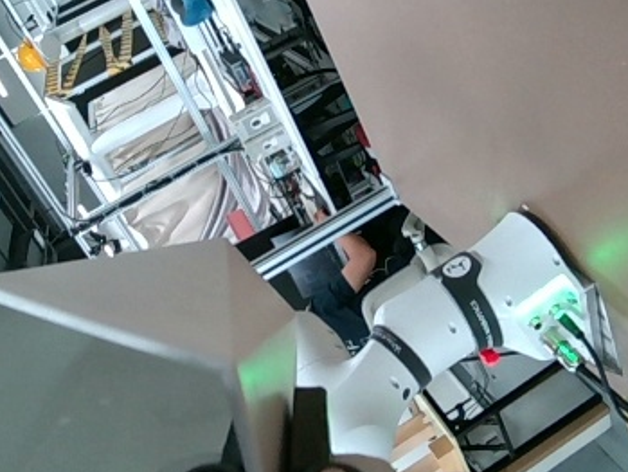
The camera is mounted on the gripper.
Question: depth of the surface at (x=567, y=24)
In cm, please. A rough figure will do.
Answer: 60 cm.

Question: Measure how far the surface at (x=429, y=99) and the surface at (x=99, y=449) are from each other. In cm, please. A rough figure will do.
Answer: 92 cm.

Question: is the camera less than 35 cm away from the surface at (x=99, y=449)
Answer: Yep.

